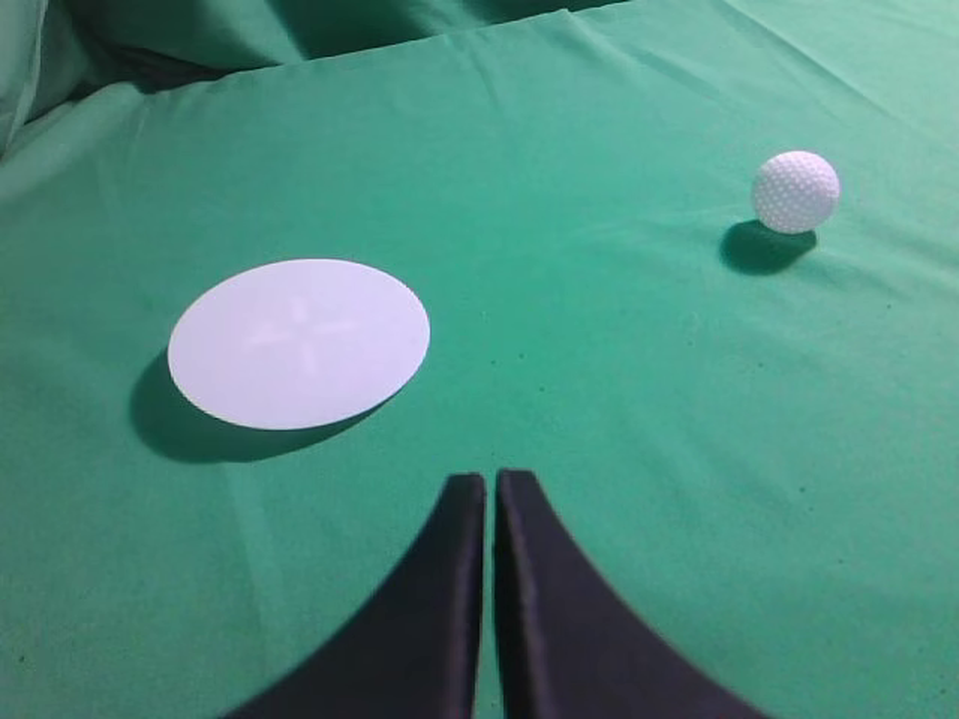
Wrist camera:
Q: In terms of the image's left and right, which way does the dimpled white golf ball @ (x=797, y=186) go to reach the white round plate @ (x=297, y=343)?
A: Left.
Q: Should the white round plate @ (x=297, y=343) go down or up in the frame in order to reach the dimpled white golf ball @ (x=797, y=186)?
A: Up.
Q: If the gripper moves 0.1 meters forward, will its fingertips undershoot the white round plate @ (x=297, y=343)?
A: Yes.
